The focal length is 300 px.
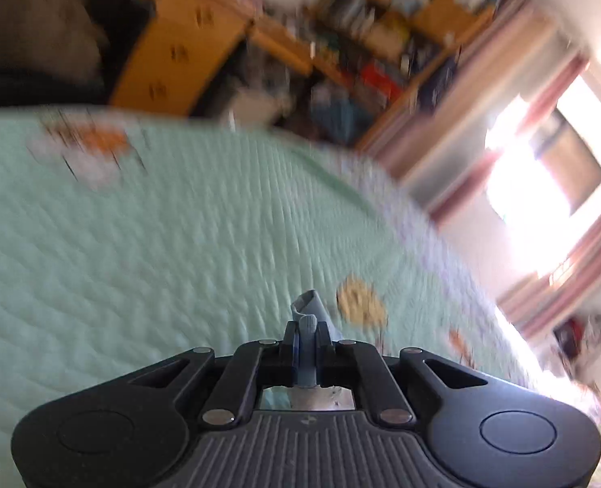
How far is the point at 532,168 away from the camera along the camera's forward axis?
215.1cm

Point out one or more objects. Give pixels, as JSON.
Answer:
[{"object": "blue cuff", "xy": [307, 309]}]

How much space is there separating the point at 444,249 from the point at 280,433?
1.103 metres

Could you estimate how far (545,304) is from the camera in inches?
67.62

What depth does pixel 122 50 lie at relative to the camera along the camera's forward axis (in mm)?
534

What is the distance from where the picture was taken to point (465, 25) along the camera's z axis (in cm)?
134.5

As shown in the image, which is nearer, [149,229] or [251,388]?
[251,388]

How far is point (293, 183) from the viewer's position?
42.0 centimetres

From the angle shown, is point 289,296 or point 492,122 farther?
point 492,122

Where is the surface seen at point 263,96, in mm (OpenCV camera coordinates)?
(-223, -870, 1622)

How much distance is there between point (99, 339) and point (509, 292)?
8.366ft

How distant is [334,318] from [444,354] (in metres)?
0.227

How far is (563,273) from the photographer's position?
65.10 inches

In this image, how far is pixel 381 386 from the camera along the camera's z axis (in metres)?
0.071

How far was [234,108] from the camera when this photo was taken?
59.61 inches

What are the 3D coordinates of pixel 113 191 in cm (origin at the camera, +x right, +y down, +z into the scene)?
(-13.8, -4.0, 18.9)

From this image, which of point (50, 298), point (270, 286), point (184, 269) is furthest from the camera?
point (270, 286)

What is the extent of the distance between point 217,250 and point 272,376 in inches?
5.83
